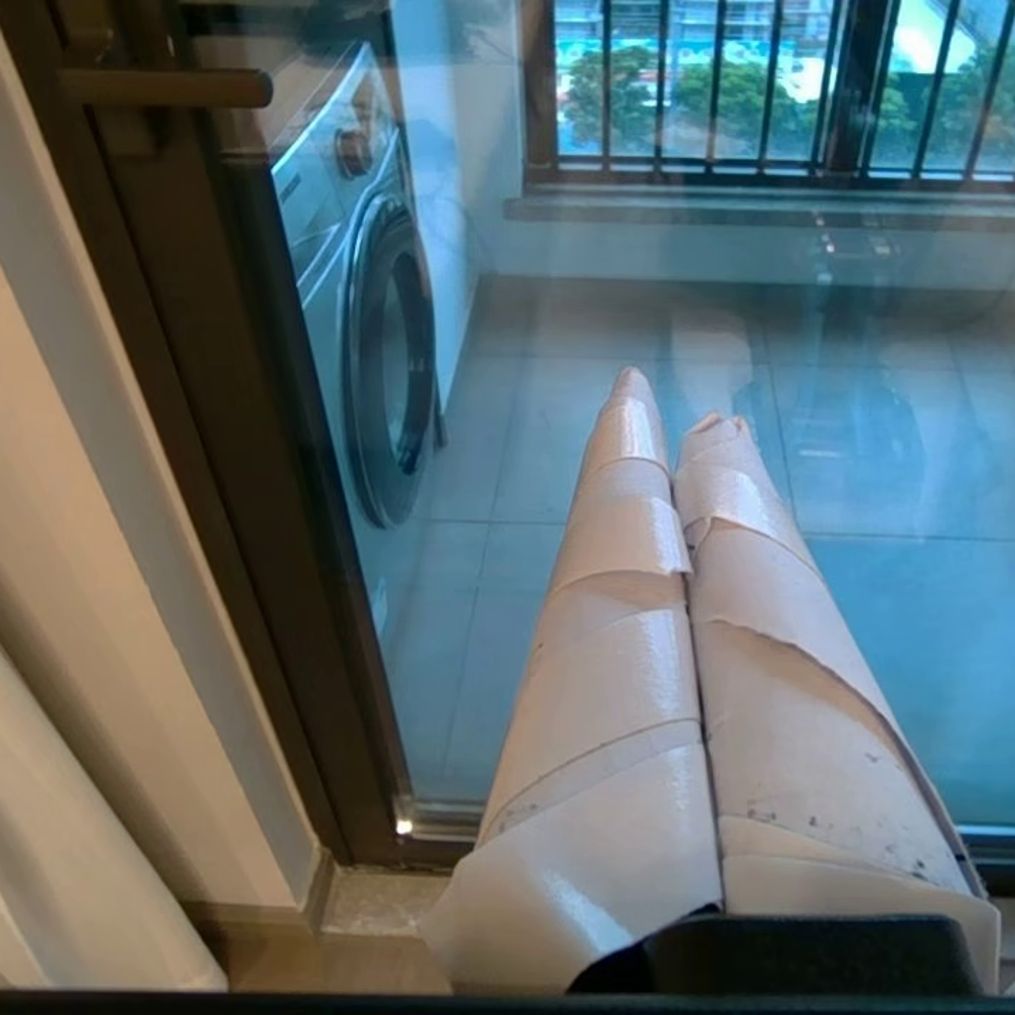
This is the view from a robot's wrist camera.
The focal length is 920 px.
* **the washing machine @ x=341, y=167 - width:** 10 centimeters
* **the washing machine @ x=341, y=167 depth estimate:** 65 centimeters
